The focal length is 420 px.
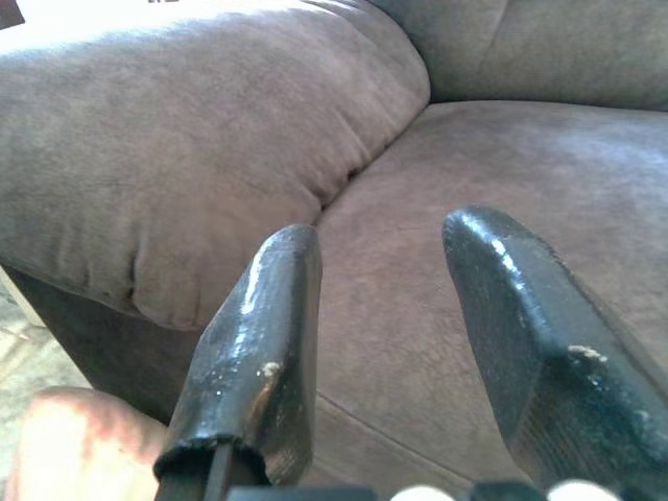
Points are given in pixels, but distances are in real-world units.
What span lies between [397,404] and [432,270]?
85 millimetres

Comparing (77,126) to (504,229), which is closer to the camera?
(504,229)

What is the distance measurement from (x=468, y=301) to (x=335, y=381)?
0.561 ft

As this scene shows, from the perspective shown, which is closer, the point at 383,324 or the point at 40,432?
the point at 383,324

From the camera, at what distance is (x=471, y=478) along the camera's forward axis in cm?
21.8

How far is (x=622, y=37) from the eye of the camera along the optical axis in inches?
19.56

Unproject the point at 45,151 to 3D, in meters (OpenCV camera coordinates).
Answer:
(-0.144, -0.046, 0.211)

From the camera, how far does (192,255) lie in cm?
22.6

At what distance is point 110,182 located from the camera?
0.693 feet

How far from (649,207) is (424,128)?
242mm

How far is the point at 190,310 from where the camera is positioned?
23.3cm

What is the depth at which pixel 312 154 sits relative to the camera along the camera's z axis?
312 mm

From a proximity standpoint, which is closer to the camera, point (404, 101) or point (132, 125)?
point (132, 125)

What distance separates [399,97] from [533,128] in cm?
15.1

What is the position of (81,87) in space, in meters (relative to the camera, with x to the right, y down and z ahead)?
(-0.138, -0.086, 0.231)

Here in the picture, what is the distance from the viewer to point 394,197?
0.33 metres

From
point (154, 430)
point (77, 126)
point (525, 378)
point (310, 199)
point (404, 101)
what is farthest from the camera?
point (404, 101)

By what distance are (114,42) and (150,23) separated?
0.153ft

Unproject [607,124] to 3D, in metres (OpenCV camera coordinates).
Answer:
(0.281, -0.121, 0.425)

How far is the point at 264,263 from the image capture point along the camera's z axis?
72 mm

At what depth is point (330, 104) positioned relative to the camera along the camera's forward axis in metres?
0.35

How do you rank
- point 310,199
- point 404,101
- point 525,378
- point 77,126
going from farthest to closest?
point 404,101 → point 310,199 → point 77,126 → point 525,378

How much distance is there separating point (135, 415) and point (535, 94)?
0.58m
